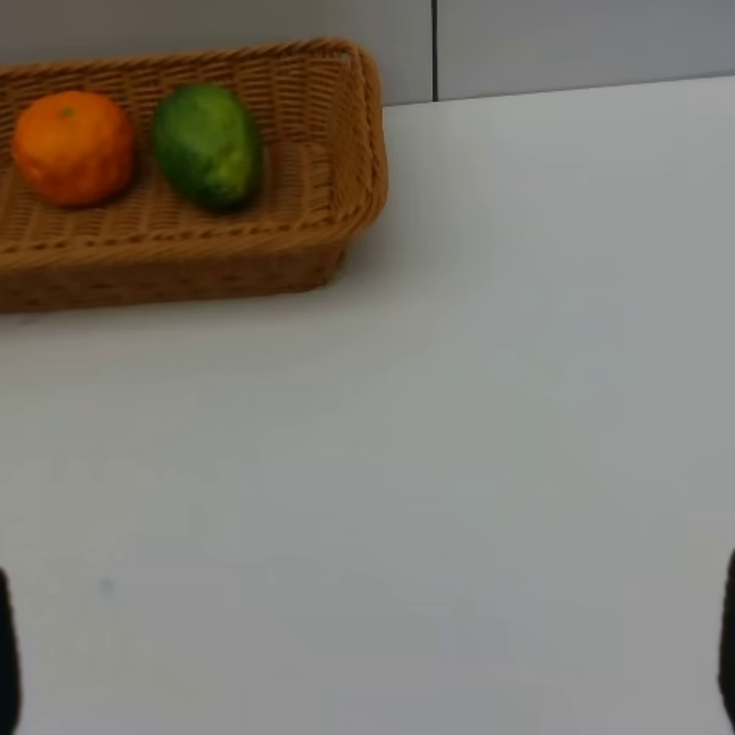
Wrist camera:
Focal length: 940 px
Which arrow key, left or right, moves a cursor on this image from the orange @ (72, 146) toward the green fruit @ (207, 143)?
Answer:
Right.
If the green fruit @ (207, 143) were pushed directly away from the centre of the photo, which way would it move in the image, right or left?
Answer:
Left.
